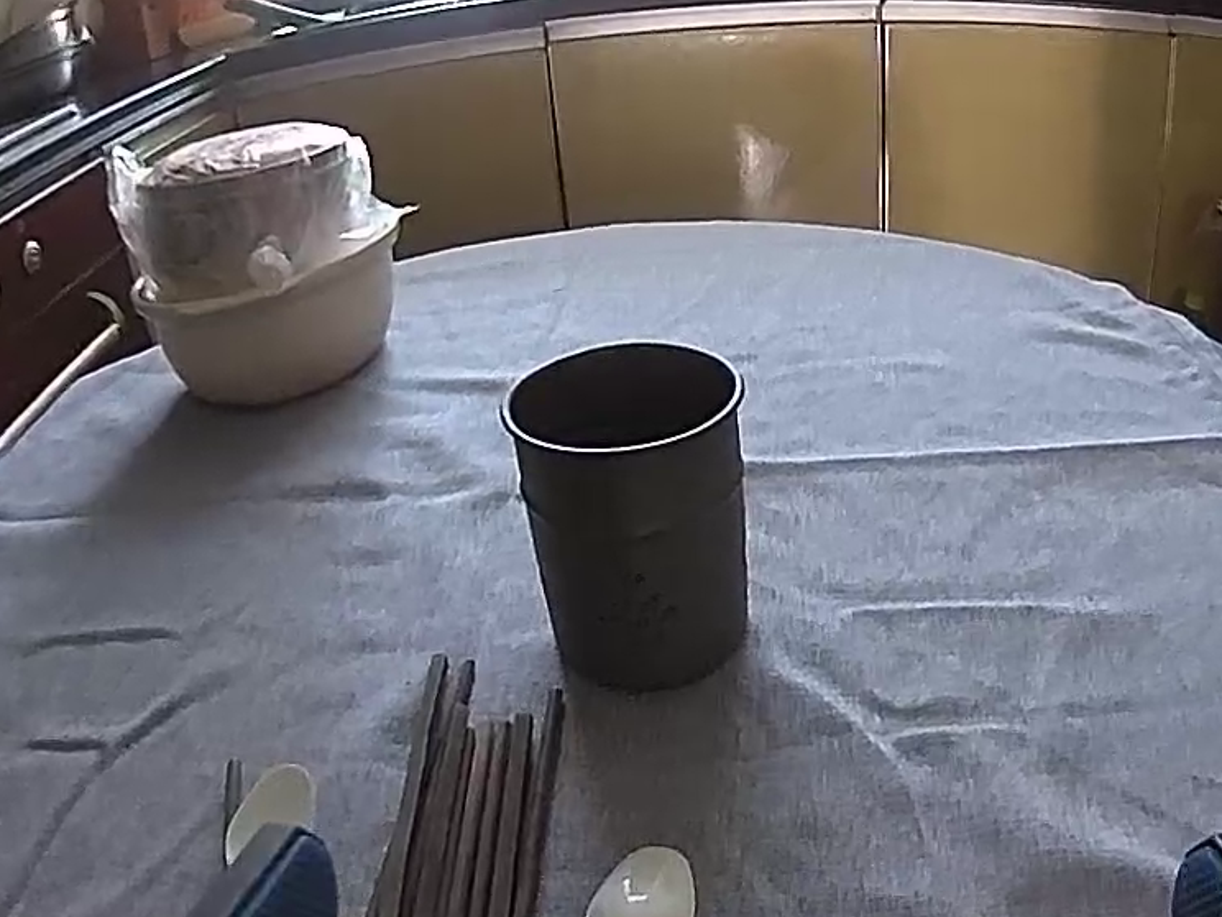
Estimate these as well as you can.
Please tell me how long the dark cylindrical holder @ <633, 584> is.
A. 18.2 inches B. 5.0 inches C. 2.6 inches D. 9.5 inches
-> B. 5.0 inches
What depth does the camera see the white spoon @ <643, 911> at?
A. 5.2 inches B. 11.1 inches
-> B. 11.1 inches
how far apart the white spoon @ <643, 911> and the white bowl @ <268, 347>
A. 16.8 inches B. 29.9 inches
-> A. 16.8 inches
